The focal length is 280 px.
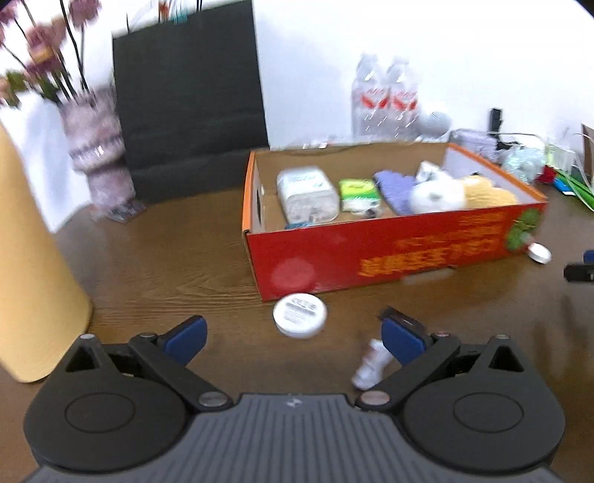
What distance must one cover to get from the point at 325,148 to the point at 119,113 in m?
0.355

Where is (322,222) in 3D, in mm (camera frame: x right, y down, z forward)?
(30, -34, 334)

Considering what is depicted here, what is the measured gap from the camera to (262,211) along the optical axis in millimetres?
352

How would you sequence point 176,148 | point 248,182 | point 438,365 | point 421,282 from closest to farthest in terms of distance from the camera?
point 438,365, point 421,282, point 248,182, point 176,148

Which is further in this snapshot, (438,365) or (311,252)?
(311,252)

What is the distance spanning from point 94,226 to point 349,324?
1.527 feet

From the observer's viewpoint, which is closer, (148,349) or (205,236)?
(148,349)

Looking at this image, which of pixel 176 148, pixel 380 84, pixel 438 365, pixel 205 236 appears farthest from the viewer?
pixel 380 84

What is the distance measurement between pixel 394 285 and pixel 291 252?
0.333 ft

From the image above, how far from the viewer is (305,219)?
0.327 metres

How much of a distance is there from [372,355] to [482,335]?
9.6cm

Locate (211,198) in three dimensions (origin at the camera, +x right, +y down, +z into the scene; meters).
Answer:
(-0.141, -0.084, 0.431)

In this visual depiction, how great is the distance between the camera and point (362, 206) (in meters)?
0.345

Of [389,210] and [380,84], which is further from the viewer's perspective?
[380,84]

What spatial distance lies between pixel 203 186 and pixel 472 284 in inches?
16.58

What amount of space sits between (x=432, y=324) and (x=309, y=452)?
18.8cm

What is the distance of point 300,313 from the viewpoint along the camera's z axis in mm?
211

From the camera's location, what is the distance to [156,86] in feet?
1.146

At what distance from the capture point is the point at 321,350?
0.192 metres

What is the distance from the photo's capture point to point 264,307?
9.07 inches

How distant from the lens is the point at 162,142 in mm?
400

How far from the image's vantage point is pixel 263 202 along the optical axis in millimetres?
384

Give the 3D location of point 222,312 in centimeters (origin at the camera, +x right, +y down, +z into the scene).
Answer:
(-6.5, 5.4, 22.9)
